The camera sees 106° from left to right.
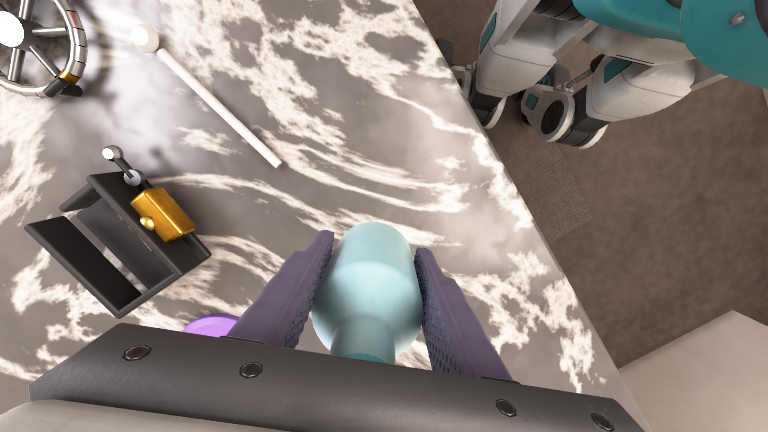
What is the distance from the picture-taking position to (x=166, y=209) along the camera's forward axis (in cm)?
28.6

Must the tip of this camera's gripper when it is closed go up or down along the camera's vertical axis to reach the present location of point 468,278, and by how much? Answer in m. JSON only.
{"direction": "down", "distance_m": 0.049}

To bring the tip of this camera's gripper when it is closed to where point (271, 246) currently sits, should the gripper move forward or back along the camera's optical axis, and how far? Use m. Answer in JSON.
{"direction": "forward", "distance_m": 0.132}

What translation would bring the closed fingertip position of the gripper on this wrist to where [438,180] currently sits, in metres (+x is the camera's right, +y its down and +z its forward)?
(0.068, -0.067, 0.118)

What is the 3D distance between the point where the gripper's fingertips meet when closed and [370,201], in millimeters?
130

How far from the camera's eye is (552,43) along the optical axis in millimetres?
491

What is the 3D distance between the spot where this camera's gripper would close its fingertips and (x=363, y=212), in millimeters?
130

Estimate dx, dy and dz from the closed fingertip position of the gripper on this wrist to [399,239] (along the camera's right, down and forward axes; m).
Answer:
(0.018, -0.011, -0.005)

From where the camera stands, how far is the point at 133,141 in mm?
307

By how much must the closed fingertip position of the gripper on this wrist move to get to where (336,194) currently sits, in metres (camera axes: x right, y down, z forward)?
(-0.045, -0.052, 0.119)

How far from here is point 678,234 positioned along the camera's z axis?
1.290 m

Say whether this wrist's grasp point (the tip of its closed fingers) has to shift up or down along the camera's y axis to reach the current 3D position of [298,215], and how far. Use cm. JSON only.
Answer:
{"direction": "up", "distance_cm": 2.8}

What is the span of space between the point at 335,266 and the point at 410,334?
0.051 meters

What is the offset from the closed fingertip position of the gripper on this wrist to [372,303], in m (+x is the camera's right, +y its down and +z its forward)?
(0.002, 0.012, -0.073)

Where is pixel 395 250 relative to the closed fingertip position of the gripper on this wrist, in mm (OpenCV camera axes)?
(15, -7, -33)

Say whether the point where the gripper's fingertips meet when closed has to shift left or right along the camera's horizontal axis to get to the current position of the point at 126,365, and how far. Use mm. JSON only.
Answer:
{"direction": "left", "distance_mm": 44}

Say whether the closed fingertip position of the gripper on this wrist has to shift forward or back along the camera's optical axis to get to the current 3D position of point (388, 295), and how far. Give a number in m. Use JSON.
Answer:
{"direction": "back", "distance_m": 0.069}

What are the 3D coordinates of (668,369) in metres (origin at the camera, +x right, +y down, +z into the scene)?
(1.312, 0.708, 1.341)

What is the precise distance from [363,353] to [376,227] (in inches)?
4.26

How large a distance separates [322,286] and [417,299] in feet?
0.159
